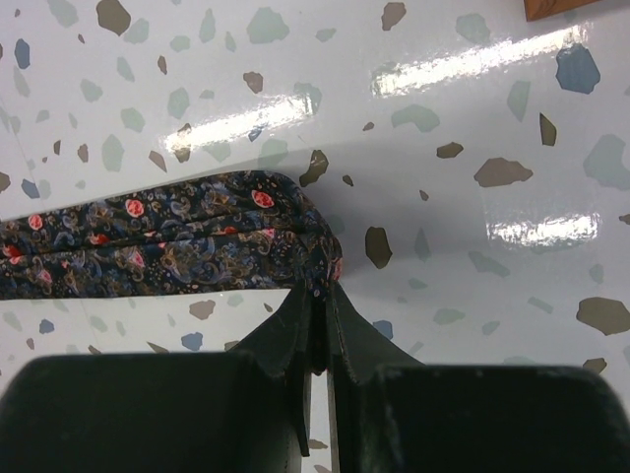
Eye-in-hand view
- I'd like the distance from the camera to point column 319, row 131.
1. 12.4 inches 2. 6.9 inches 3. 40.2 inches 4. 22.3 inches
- 2.
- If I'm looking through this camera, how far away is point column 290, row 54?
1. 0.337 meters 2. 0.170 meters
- 2.
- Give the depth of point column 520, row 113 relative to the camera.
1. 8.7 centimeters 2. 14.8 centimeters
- 2.
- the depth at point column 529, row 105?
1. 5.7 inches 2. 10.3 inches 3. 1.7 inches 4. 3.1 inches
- 1.
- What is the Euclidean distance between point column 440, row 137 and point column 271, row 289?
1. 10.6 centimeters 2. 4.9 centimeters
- 1.
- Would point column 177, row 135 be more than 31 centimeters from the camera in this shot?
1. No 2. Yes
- 1.
